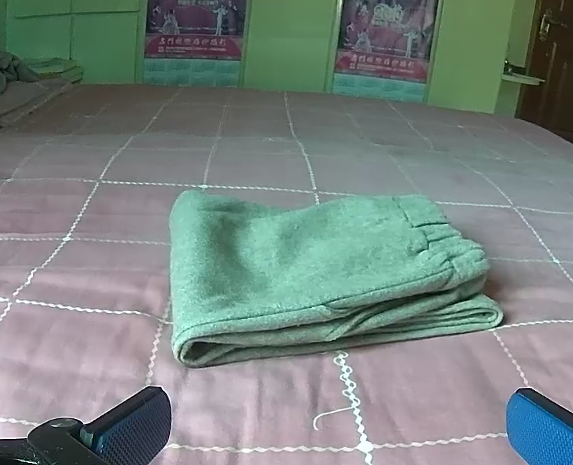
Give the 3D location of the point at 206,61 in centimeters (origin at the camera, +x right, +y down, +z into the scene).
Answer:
(-32.1, -66.6, 194.4)

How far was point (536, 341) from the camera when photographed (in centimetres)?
46.1

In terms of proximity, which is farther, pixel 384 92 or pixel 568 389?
pixel 384 92

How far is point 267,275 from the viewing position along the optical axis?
0.50 meters

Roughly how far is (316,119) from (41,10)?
134.0 cm

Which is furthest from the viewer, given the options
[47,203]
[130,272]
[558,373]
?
[47,203]

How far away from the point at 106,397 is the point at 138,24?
1808 millimetres

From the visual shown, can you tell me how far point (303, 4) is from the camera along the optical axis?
1883 mm

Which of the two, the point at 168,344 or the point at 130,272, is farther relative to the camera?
the point at 130,272

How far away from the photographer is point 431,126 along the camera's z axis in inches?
50.48

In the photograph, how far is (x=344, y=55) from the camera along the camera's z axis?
6.532 ft

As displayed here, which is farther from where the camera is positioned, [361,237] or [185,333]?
[361,237]

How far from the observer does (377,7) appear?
75.48 inches

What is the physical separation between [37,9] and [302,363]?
1947 mm

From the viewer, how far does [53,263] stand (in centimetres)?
52.4

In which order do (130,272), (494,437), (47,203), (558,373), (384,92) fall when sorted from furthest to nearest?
1. (384,92)
2. (47,203)
3. (130,272)
4. (558,373)
5. (494,437)

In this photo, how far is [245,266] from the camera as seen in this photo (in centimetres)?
50.8

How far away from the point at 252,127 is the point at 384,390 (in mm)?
787

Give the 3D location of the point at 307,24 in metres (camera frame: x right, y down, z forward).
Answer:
(0.069, -0.812, 1.920)

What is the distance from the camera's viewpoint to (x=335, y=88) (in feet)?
6.71

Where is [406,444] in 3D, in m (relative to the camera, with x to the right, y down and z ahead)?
(0.080, 0.145, 0.330)

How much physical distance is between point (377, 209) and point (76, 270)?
0.34 meters

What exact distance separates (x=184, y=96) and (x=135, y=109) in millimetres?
188
